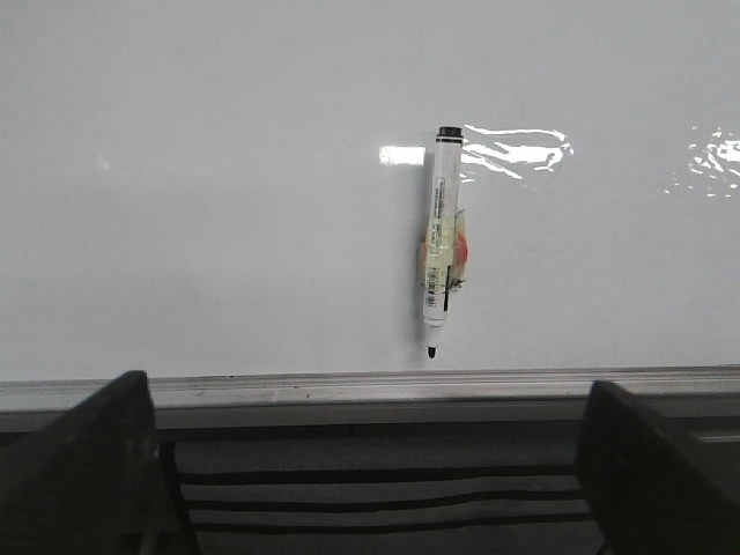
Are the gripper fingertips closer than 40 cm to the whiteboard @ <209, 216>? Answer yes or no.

yes

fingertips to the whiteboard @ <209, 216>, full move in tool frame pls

9.3 cm to the left, 2.7 cm down, 23.2 cm forward

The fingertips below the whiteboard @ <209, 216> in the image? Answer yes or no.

yes

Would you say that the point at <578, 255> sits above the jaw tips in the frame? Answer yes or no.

yes

